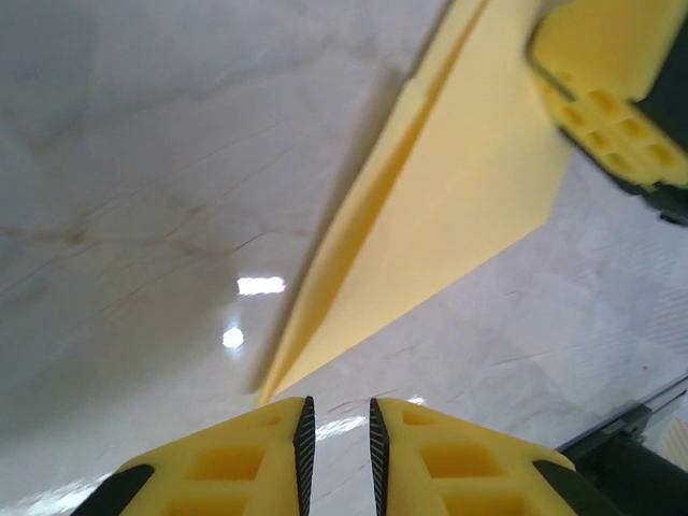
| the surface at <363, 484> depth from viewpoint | 172 millimetres. |
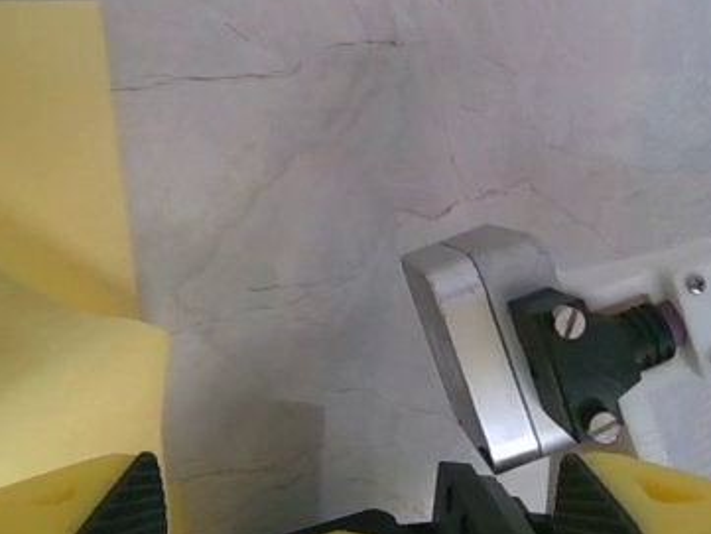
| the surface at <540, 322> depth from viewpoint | 130 millimetres. |
